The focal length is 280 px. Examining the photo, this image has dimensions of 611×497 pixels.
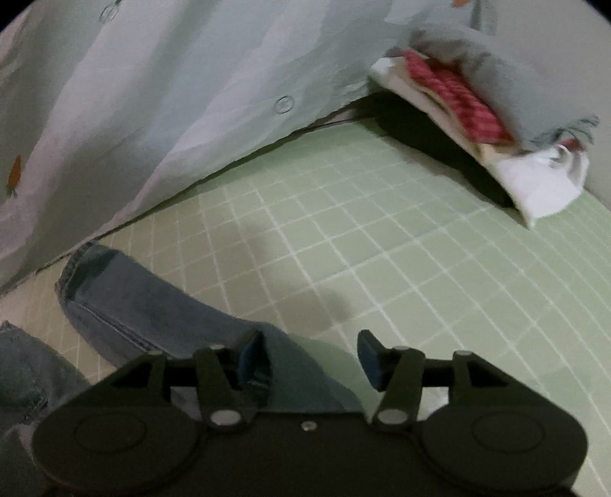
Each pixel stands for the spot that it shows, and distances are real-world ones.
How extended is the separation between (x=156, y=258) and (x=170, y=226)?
60 mm

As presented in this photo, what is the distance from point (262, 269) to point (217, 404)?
0.711 ft

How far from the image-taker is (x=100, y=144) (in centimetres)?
26.9

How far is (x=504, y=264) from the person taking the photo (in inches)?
9.43

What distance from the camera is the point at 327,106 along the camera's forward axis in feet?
1.335

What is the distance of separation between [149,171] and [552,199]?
536mm

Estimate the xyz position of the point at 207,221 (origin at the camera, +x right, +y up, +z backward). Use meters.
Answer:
(-0.132, 0.055, -0.341)

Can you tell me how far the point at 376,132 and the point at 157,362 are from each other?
1.687 ft

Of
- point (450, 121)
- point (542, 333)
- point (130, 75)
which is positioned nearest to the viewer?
point (542, 333)

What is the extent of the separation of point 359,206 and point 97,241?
396 millimetres

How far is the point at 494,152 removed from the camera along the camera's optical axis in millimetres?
253

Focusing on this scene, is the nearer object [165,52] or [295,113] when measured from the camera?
[165,52]

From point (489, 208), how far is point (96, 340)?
469 mm

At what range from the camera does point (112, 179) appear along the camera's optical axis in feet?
1.025

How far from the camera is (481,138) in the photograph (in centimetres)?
24.5

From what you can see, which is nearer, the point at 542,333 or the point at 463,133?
the point at 542,333

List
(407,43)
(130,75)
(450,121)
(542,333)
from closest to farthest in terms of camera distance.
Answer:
(542,333)
(130,75)
(450,121)
(407,43)

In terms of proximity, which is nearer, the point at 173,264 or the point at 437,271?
the point at 437,271

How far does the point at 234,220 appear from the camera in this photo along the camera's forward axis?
334 millimetres

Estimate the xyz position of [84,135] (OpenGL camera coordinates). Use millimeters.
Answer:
(-291, 166, -248)

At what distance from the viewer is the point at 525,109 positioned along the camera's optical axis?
8.02 inches

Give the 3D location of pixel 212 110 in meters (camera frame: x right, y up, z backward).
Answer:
(-0.128, 0.198, -0.311)

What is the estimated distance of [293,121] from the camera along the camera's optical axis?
0.387m
